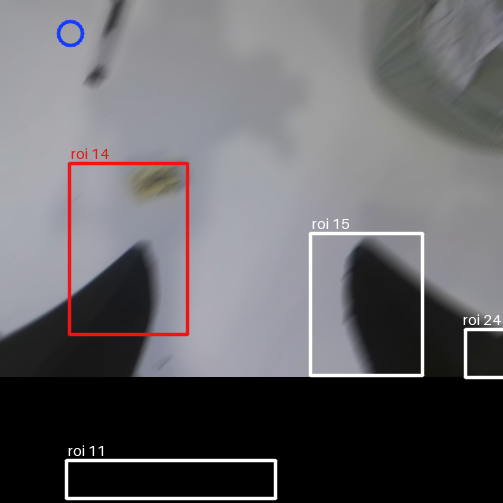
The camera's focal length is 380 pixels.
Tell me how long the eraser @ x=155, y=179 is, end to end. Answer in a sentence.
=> Physically, the eraser @ x=155, y=179 is about 3.2 cm in length.
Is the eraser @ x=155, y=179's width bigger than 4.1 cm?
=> Nope.
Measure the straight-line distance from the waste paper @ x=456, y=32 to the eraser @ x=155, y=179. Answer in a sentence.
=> Between the waste paper @ x=456, y=32 and the eraser @ x=155, y=179, the distance is 25.2 cm.
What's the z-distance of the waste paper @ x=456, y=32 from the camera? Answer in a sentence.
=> Along the camera's viewing axis, the waste paper @ x=456, y=32 is 29.4 cm out.
